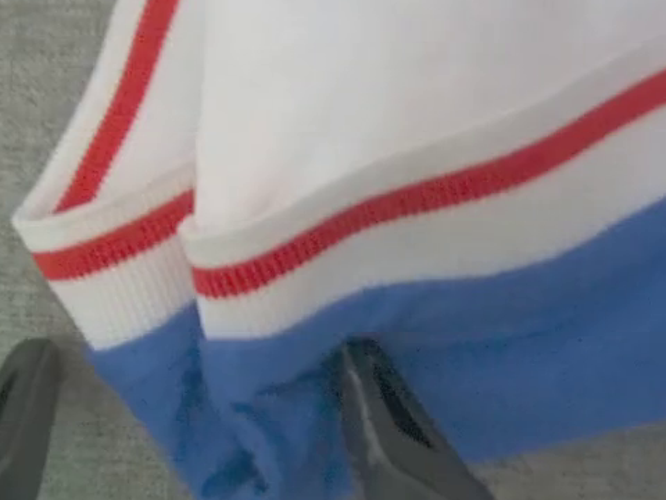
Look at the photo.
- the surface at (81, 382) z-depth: 9.9 cm
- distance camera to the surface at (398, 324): 9.8 cm
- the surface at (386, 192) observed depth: 9.6 cm
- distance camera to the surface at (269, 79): 9.6 cm
